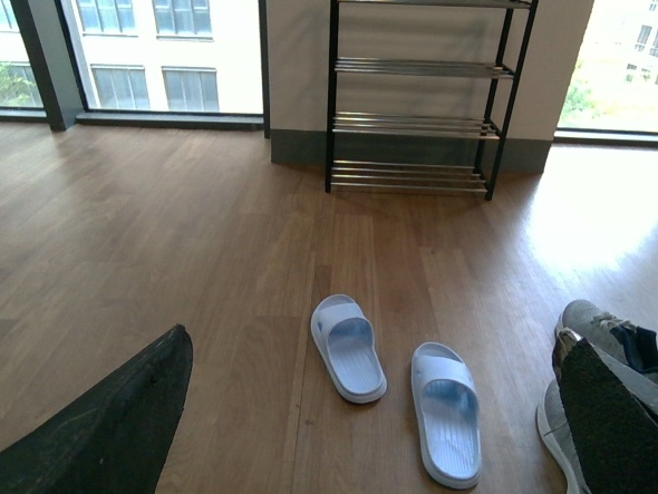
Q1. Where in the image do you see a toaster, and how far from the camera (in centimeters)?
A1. not in the image

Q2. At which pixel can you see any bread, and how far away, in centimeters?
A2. bread not visible

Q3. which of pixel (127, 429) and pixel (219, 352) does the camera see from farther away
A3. pixel (219, 352)

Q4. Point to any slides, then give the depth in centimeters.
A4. (348, 349), 76.1 centimetres

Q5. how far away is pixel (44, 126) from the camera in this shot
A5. 182.8 centimetres

